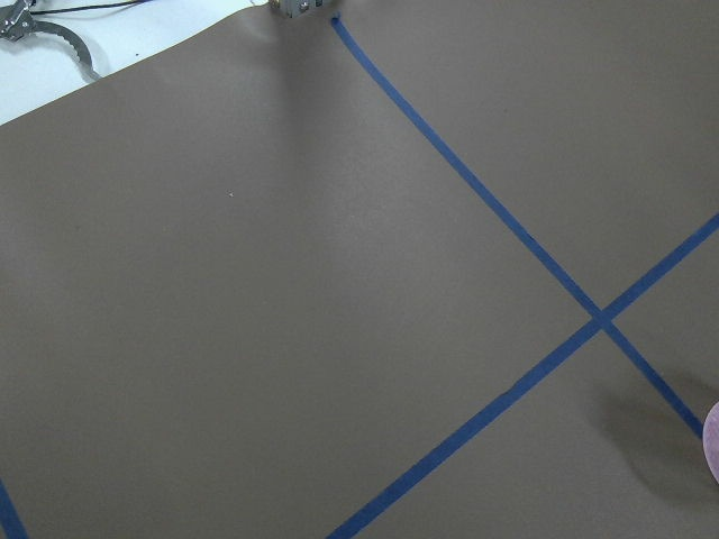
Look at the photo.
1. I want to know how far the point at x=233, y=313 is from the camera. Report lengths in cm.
37.7
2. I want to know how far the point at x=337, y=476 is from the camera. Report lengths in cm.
34.3
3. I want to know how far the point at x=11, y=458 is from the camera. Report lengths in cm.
32.9
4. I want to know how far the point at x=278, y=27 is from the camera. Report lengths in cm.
47.6
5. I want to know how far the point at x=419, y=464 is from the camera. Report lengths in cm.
35.0
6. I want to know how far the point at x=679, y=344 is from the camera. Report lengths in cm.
39.8
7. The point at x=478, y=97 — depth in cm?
46.8
